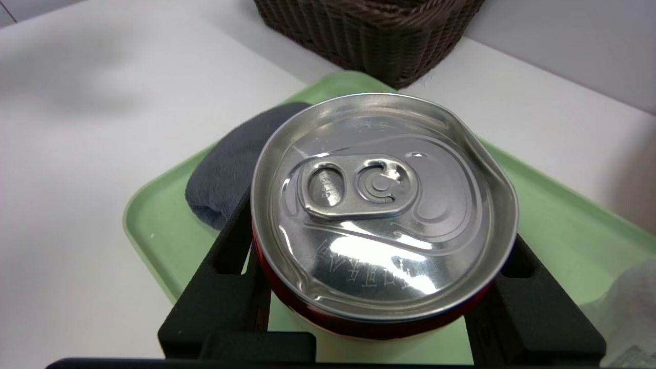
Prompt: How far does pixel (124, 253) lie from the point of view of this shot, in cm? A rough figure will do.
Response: Around 25 centimeters.

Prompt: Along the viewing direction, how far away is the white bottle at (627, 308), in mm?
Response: Around 120 millimeters.

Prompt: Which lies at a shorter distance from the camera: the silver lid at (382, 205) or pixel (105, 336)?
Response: The silver lid at (382, 205).

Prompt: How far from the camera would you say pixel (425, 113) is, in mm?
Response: Around 110 millimeters.

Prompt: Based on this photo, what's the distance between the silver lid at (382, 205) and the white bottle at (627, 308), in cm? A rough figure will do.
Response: Around 11 centimeters.

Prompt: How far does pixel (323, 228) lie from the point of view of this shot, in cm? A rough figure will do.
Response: Around 9 centimeters.

